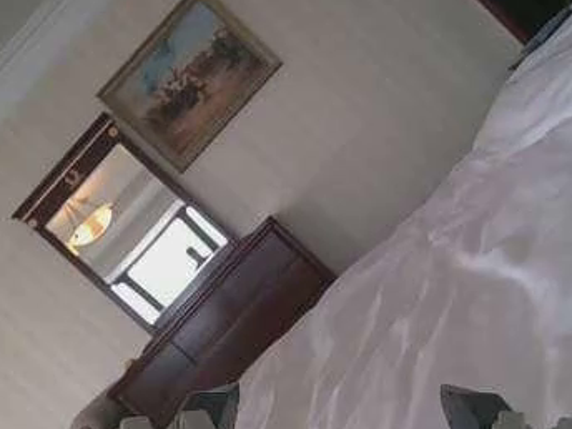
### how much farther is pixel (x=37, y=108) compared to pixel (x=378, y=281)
approximately 7.6 feet

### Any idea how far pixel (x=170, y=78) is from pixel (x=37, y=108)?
approximately 2.3 feet

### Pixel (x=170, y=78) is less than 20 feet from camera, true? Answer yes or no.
yes

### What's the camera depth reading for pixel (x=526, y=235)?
approximately 2.2 feet

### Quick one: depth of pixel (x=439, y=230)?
approximately 3.6 feet

